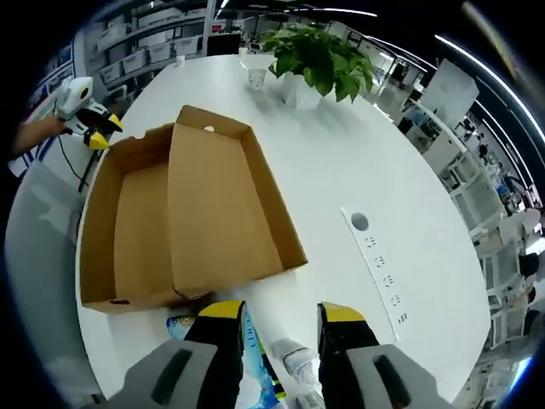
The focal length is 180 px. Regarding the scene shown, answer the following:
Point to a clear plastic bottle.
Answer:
[300,362]

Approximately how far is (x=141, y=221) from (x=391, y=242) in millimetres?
480

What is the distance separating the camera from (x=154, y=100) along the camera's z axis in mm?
457

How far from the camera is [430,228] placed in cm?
37.7

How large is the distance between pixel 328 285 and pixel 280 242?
0.101m

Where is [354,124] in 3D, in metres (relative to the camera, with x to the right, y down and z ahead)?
(0.265, -0.343, 0.551)

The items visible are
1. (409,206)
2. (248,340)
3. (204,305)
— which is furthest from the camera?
(409,206)

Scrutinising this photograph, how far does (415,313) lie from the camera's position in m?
0.253

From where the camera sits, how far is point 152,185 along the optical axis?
0.281m

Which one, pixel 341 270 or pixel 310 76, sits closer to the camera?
pixel 341 270

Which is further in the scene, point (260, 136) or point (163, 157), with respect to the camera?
point (260, 136)

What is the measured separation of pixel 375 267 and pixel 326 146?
31.8cm

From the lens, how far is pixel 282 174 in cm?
35.3

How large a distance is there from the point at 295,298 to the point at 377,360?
0.685 feet

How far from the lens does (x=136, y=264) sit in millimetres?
209

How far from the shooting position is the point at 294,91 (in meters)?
0.466

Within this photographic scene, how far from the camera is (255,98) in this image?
1.684ft

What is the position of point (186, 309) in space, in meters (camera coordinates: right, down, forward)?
(-0.133, 0.125, 0.202)
